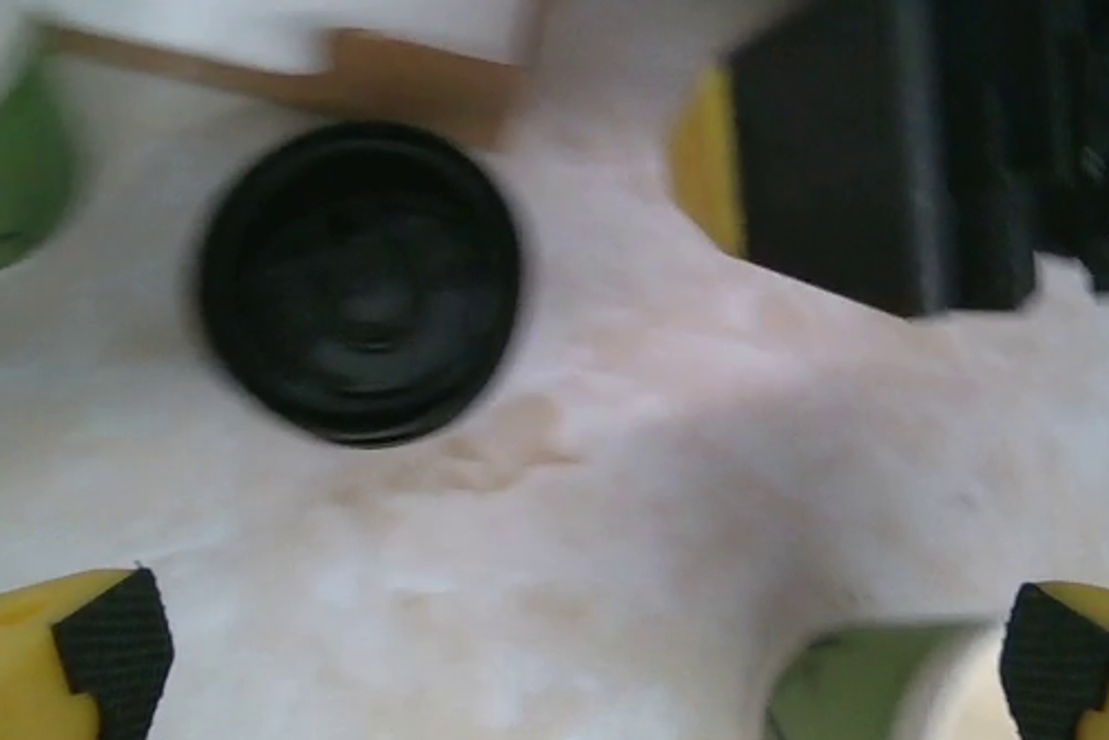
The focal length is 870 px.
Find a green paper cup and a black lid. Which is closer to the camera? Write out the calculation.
Green paper cup: pixel (890, 732), depth ≈ 18.7 cm
Black lid: pixel (359, 260), depth ≈ 25.8 cm
Comparison: 18.7 < 25.8
Closer to the camera: green paper cup
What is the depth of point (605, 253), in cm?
30.4
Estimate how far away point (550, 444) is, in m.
0.28
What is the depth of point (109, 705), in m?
0.09
